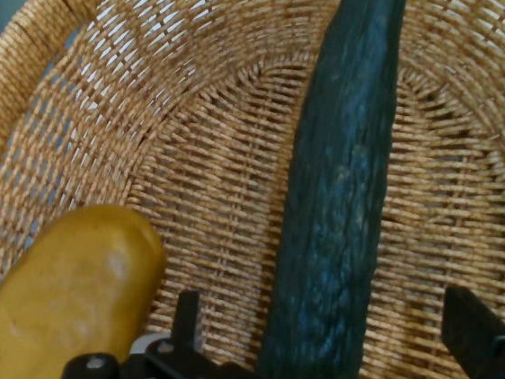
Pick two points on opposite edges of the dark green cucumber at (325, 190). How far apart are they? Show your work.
Physical size ~ 3.4 cm
Endpoints: (288, 184), (383, 200)
Size in pixels = sqrt((383 - 288)**2 + (200 - 184)**2) = 96 px
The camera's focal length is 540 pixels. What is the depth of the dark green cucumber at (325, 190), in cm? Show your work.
Depth = focal length * physical size / size in pixels = 540 * 3.4 / 96 = 19.1 cm
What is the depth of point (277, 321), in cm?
19.3
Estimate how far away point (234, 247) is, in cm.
24.5
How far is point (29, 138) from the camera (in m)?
0.23
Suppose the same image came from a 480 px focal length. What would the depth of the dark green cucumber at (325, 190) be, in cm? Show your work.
Depth = focal length * physical size / size in pixels = 480 * 3.4 / 96 = 17.0 cm
